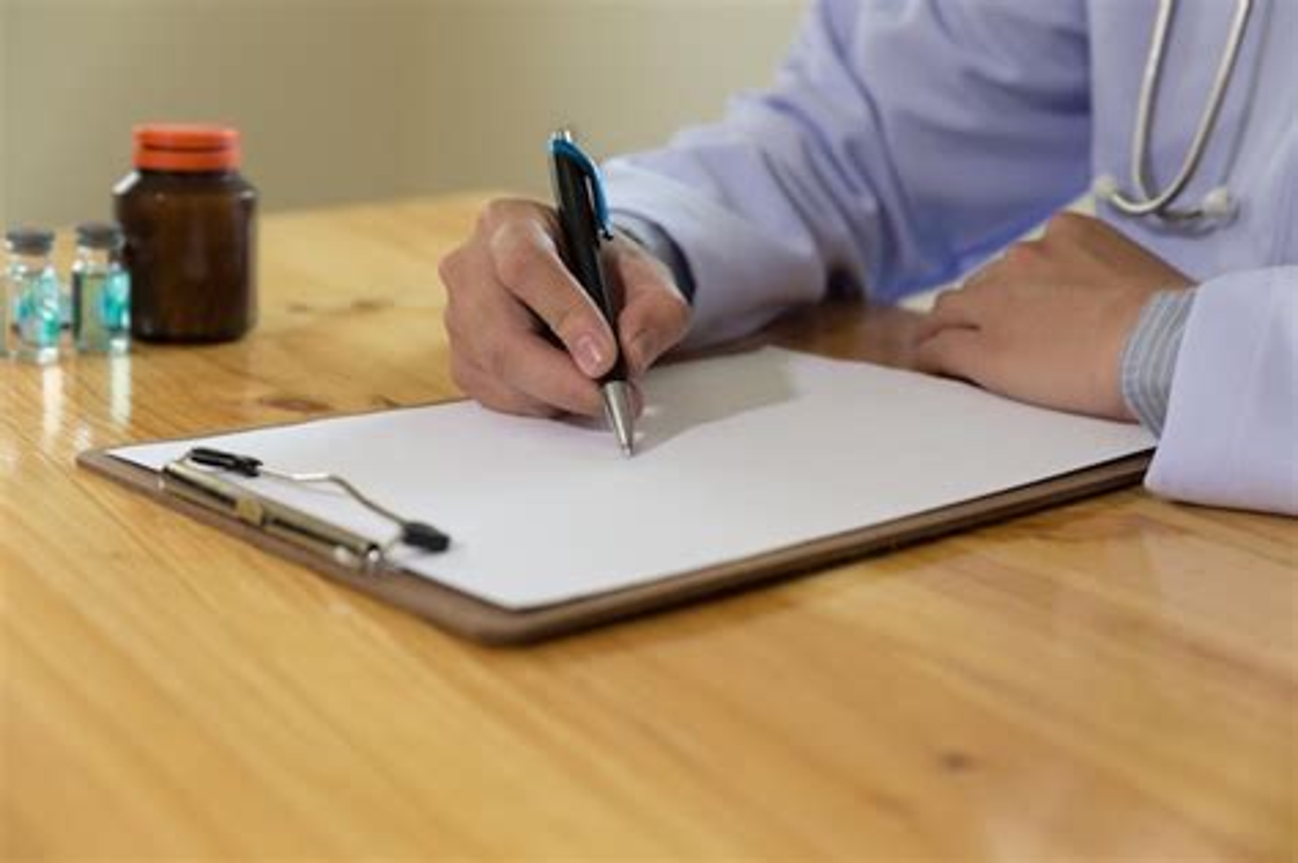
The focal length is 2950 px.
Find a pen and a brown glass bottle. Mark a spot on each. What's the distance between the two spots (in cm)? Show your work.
Pen: pixel (592, 261), depth ~ 114.3 cm
Brown glass bottle: pixel (190, 236), depth ~ 125.6 cm
Gap in the image plane ~ 17.5 cm
Depth gap = 125.6 - 114.3 = 11.3 cm
Total distance = sqrt(gap in the image plane**2 + depth gap**2) = sqrt(17.5**2 + 11.3**2) = 20.8 cm
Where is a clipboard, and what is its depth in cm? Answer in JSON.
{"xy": [636, 598], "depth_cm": 91.0}
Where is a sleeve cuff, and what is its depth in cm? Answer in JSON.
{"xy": [1154, 357], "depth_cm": 111.8}
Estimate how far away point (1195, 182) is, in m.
1.31
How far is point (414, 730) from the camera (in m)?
0.83
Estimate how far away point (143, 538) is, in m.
0.97
